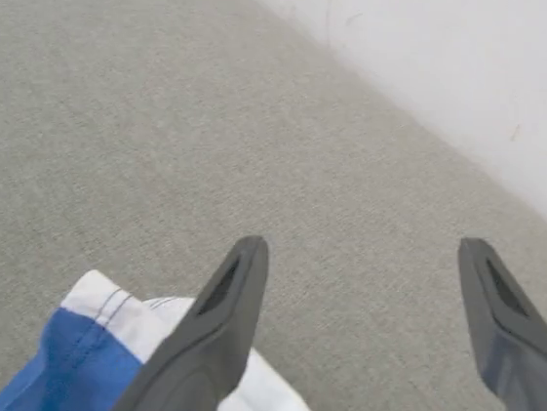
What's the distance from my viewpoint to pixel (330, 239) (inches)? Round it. Approximately 11 in.
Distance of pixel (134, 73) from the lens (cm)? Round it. Approximately 37 cm.
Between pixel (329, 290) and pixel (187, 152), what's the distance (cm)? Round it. Approximately 13 cm.
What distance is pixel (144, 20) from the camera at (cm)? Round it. Approximately 43 cm.
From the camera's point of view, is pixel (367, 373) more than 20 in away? Nope.
